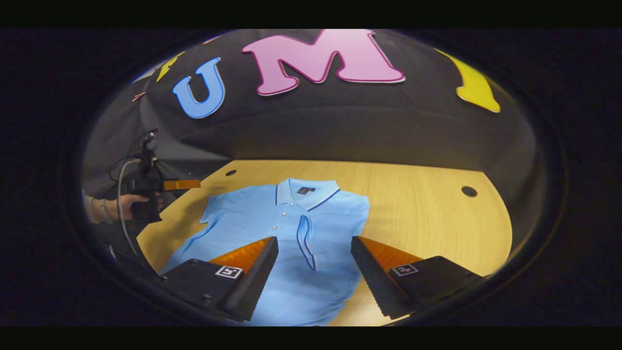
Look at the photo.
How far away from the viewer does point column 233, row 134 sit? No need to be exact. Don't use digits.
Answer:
Fifty-four centimetres.
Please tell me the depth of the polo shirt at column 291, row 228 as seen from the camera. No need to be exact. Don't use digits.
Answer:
Thirty-one centimetres.
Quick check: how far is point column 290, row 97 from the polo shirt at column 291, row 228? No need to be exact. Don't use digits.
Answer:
Thirty-nine centimetres.
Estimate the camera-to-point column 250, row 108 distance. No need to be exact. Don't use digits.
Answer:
Forty-four centimetres.
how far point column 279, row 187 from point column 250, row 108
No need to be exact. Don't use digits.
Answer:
Thirty-one centimetres.
